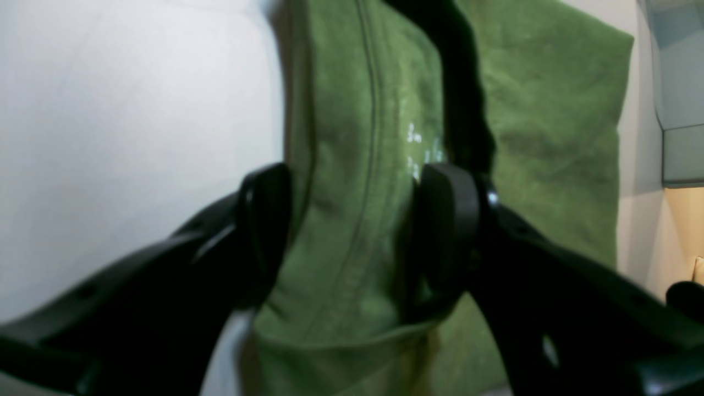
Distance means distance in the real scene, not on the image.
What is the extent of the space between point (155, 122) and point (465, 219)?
9.9 centimetres

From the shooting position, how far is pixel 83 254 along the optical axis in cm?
8.4

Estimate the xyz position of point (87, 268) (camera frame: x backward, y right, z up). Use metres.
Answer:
(-0.085, -0.077, -0.019)

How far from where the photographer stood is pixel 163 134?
0.096 m

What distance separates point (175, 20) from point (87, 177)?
58mm

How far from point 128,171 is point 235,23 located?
0.064m

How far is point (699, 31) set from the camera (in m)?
0.417

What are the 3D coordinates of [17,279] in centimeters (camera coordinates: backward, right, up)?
(-7.5, -8.8, -2.0)

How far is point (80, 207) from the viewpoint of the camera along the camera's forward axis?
84mm

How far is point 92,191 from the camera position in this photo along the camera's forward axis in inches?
3.39

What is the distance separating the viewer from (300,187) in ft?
0.333

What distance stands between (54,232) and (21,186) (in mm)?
14

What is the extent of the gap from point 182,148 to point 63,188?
33 millimetres

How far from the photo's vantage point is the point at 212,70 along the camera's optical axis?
0.340 ft

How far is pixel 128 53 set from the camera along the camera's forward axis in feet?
0.300

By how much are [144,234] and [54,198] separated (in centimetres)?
2.4

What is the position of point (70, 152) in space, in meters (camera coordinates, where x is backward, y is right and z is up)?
(-0.084, -0.082, 0.014)

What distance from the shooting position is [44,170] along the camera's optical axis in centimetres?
8.0
